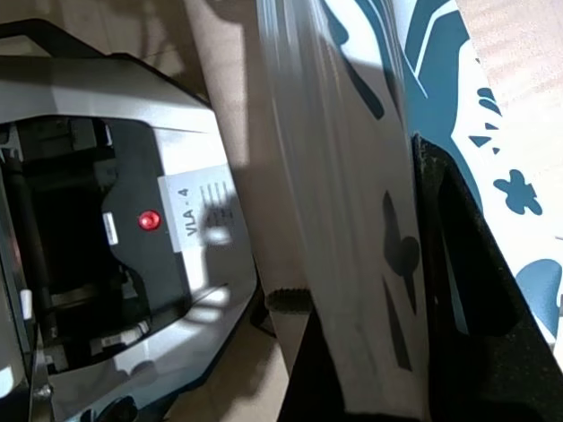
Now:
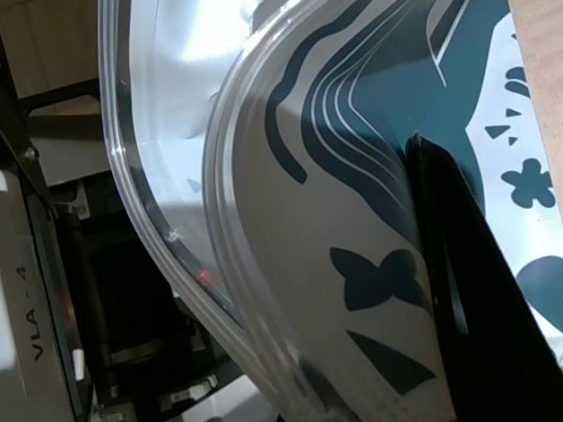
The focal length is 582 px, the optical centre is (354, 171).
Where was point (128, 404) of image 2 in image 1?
[59, 347]
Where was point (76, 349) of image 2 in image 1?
[23, 290]
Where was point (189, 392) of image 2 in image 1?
[120, 337]
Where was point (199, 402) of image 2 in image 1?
[131, 347]
